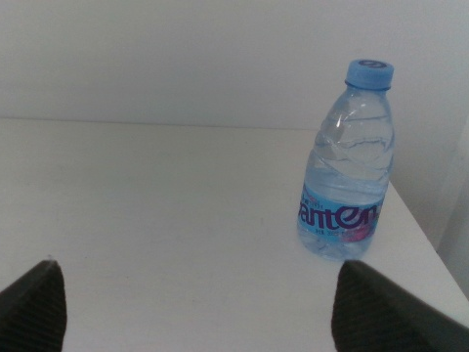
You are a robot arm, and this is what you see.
The TCP must translate sideways to align with the bottle, by one hundred twenty-nine millimetres right.
Looking down the gripper's axis, the fingertips are behind the bottle by two hundred thirty-one millimetres.
